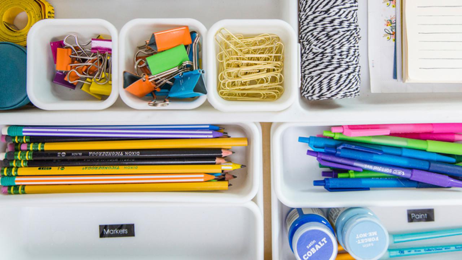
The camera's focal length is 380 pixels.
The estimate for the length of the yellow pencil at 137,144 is 18.7 centimeters.
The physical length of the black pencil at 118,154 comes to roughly 18.5 centimeters.
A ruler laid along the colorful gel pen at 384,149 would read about 13.6 centimeters.
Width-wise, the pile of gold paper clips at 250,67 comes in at 6.5 centimeters.
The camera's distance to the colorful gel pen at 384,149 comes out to 32.2 centimeters.
